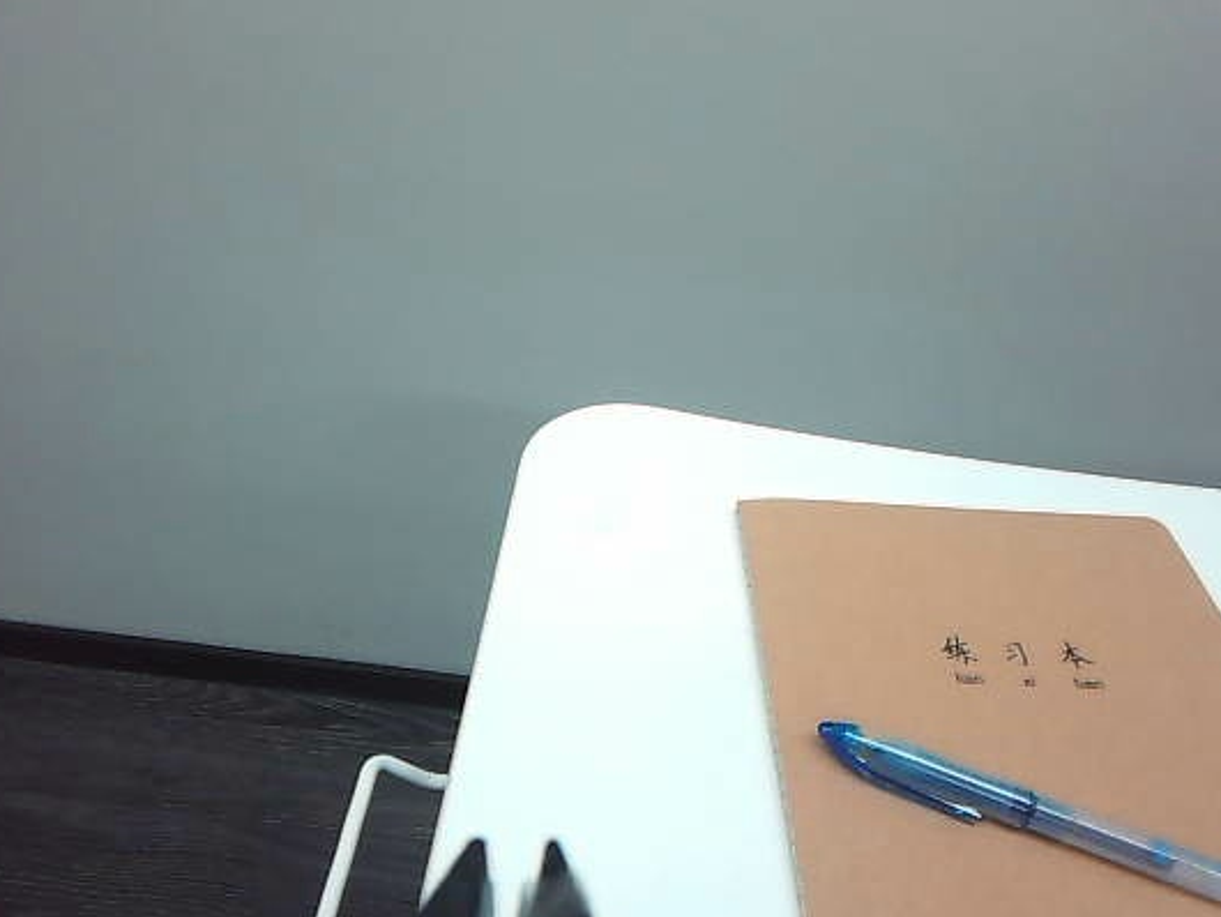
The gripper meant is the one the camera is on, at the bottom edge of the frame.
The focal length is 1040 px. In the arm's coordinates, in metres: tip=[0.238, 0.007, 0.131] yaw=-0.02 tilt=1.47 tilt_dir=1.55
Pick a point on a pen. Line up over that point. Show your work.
Pen: pixel (1056, 821)
Spot straight below the gripper: below the picture
Offset right in the picture ~ 0.145 m
Offset up in the picture ~ 0.143 m
Picture right, in the arm's axes = (cos(yaw), sin(yaw)) = (cos(-0.02), sin(-0.02)) = (1.000, -0.020)
Picture up, in the arm's axes = (-sin(yaw), cos(yaw)) = (0.020, 1.000)
Move = offset right * picture right + offset up * picture up = 0.145 * (1.000, -0.020) + 0.143 * (0.020, 1.000) = (0.148, 0.140) m
New position = tip + move = (0.238, 0.007) + (0.148, 0.140) = (0.386, 0.147) m
Length of the move = sqrt(0.148**2 + 0.140**2) = 0.204 m
Lined up before the move (within 0.02 m)? 0.204 >= 0.02, so no
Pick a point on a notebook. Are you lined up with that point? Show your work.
Notebook: pixel (1010, 595)
Spot straight below the gripper: below the picture
Offset right in the picture ~ 0.163 m
Offset up in the picture ~ 0.245 m
Picture right, in the arm's axes = (cos(yaw), sin(yaw)) = (cos(-0.02), sin(-0.02)) = (1.000, -0.020)
Picture up, in the arm's axes = (-sin(yaw), cos(yaw)) = (0.020, 1.000)
Move = offset right * picture right + offset up * picture up = 0.163 * (1.000, -0.020) + 0.245 * (0.020, 1.000) = (0.168, 0.242) m
New position = tip + move = (0.238, 0.007) + (0.168, 0.242) = (0.406, 0.249) m
Length of the move = sqrt(0.168**2 + 0.242**2) = 0.295 m
Lined up (within 0.02 m)? 0.295 >= 0.02, so no
